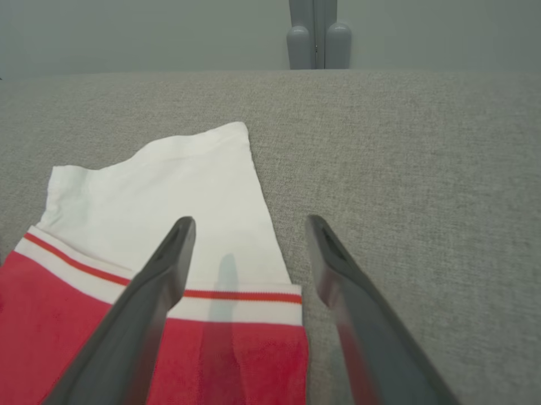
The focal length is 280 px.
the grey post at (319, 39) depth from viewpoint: 46.1 centimetres
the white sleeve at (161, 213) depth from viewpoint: 15.3 centimetres
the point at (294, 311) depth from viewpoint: 11.8 centimetres
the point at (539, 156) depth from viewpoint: 15.1 centimetres
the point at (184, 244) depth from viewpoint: 8.9 centimetres
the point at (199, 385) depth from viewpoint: 10.8 centimetres
